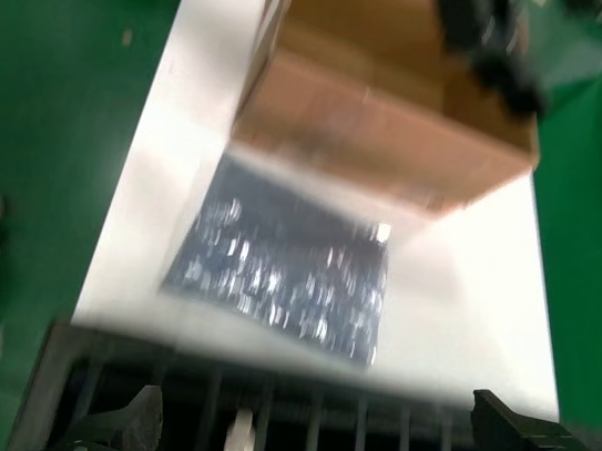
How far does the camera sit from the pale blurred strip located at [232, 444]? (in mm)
300 millimeters

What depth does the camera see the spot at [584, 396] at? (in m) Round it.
0.82 meters

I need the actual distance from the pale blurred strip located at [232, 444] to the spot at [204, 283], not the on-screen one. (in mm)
181 millimeters

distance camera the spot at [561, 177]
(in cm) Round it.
99 centimeters

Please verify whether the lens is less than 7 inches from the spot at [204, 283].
no

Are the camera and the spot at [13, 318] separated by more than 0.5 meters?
yes

